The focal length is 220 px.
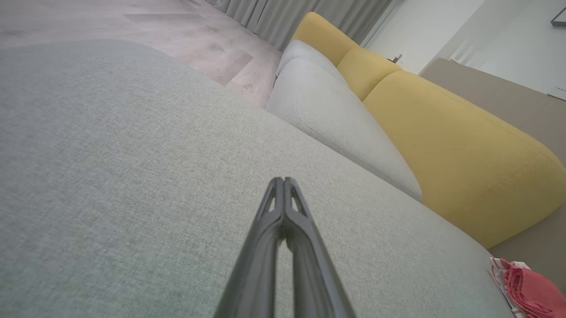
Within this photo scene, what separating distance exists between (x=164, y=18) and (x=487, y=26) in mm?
2314

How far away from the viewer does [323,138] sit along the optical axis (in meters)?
0.59

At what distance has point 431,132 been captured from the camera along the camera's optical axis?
889mm

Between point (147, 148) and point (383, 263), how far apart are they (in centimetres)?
26.3

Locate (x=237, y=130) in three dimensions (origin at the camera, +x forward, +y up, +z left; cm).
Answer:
(27.4, 4.8, 5.7)

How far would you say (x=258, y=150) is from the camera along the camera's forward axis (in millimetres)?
265

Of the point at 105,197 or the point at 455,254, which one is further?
the point at 455,254

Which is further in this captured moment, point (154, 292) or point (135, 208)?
point (135, 208)

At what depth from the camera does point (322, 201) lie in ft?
0.85

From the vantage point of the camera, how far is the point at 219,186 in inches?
7.57

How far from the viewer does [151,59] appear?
0.31 metres

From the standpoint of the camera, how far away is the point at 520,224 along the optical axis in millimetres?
668

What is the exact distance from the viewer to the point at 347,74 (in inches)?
80.54

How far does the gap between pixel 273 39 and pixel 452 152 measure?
3149mm

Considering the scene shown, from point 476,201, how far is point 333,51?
2.33 meters

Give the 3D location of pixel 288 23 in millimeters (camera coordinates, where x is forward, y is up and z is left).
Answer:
(3062, 2093, -92)

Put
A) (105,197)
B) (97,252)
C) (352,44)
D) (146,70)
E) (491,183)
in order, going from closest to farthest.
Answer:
(97,252), (105,197), (146,70), (491,183), (352,44)
